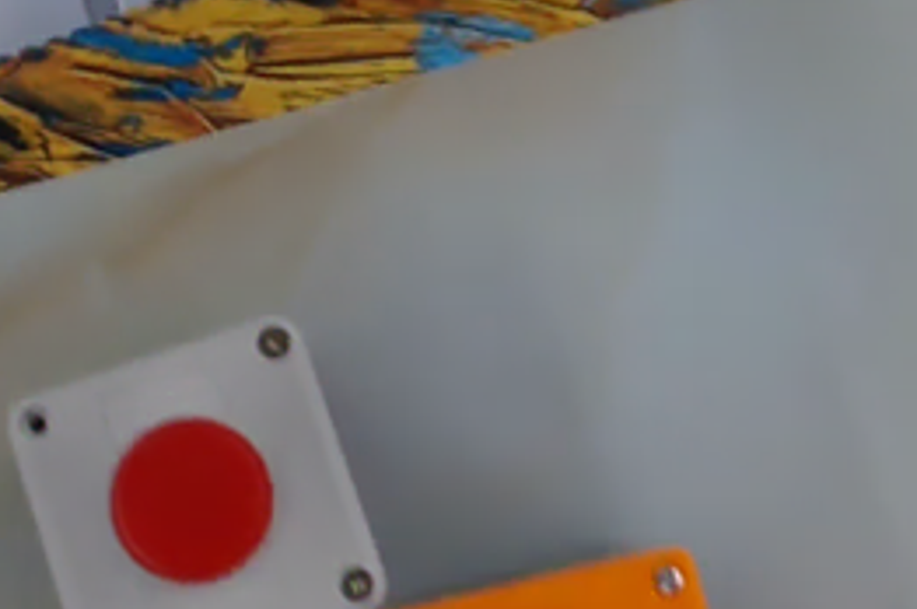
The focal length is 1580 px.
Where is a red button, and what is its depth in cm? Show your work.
Position in the image: (190, 495)
Edge pixels: (192, 421), (192, 582)
Apparent span = 582 − 421 = 161 px
Actual span ≈ 3.4 cm
Distance = focal length × actual span ÷ apparent span = 1580 × 3.4 ÷ 161 = 33.4 cm
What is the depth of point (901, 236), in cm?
44.1
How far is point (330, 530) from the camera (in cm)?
36.1
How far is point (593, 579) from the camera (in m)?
0.363
